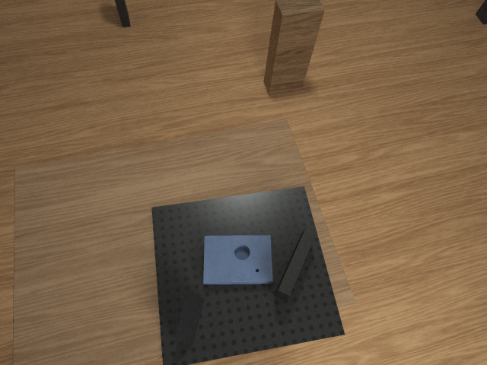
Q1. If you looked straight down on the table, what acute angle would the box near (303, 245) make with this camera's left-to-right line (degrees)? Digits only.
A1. 64

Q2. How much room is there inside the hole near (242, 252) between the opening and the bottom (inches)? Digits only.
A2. 0.7

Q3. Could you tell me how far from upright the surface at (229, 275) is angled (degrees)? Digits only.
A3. 90

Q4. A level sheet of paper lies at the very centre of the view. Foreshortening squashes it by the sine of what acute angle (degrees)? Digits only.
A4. 63

